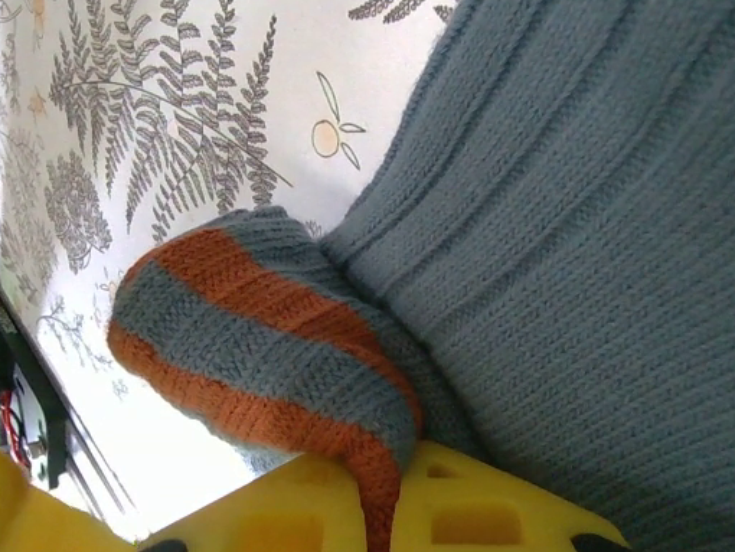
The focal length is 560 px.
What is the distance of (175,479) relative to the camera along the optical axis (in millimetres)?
219

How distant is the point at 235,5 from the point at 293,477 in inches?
4.28

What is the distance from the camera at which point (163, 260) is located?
0.09 m

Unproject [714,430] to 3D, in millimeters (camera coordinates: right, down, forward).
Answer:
(44, 19, 70)

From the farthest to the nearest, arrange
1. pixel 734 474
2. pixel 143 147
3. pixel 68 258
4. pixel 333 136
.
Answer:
pixel 68 258, pixel 143 147, pixel 333 136, pixel 734 474

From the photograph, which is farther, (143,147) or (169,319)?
(143,147)

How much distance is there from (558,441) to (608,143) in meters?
0.04

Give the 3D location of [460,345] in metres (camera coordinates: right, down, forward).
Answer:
(0.015, 0.011, 0.091)

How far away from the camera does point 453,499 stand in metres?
0.07

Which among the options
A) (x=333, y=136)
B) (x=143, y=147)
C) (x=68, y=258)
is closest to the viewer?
(x=333, y=136)

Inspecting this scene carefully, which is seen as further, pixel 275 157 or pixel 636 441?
pixel 275 157

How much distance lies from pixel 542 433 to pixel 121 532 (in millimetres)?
274

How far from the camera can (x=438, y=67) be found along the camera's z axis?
8.5cm

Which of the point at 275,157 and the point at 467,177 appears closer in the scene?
the point at 467,177

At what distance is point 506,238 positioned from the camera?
81 mm

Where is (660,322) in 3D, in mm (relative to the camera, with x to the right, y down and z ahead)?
(37, 6, 71)

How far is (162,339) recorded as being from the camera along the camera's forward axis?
8.5cm

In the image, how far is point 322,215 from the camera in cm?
12.6

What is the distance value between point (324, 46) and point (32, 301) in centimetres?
28.1

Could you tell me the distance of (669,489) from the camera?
76 mm

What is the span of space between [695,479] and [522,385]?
0.03m

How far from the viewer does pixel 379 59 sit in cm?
10.4

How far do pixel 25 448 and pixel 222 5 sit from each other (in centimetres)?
34.2
